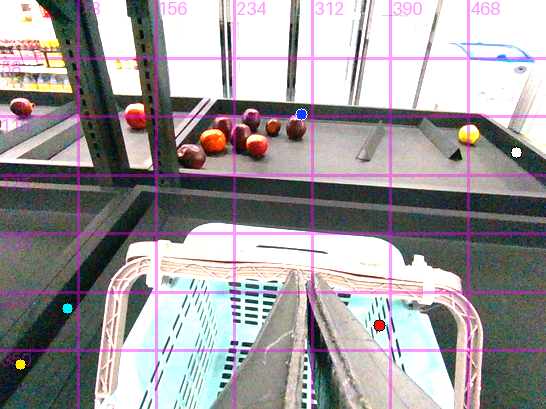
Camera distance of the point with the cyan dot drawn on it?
About 545 mm.
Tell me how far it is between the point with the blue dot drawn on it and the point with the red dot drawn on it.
About 1235 mm.
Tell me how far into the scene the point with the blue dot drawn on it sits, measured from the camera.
About 1521 mm.
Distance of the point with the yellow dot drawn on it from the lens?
About 450 mm.
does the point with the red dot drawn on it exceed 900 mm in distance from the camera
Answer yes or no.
No.
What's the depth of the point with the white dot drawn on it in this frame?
About 1175 mm.
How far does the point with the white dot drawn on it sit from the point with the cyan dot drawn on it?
About 1385 mm.
